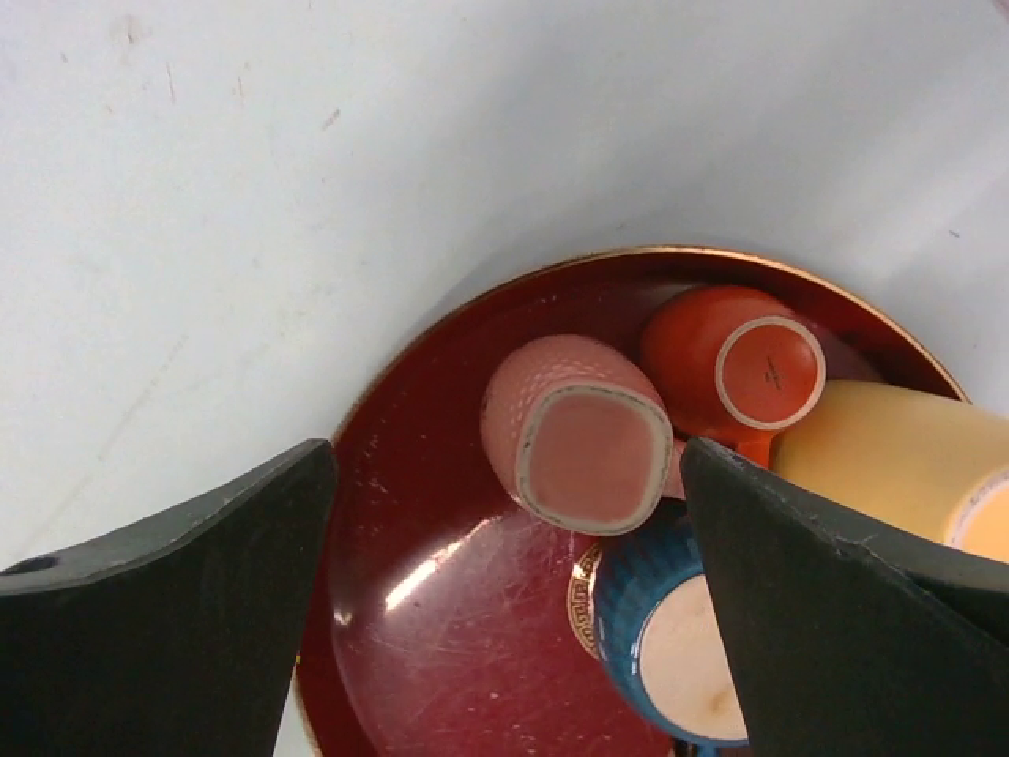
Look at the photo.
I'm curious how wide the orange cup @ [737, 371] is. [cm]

Around 6.8 cm, I'd say.

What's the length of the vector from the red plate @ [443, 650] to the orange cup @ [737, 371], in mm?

That's roughly 173 mm.

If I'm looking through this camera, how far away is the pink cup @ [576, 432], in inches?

It's roughly 6.8 in from the lens.

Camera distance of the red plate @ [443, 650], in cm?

The camera is 27.1 cm from the red plate @ [443, 650].

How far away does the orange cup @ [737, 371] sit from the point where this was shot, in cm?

20.7 cm.

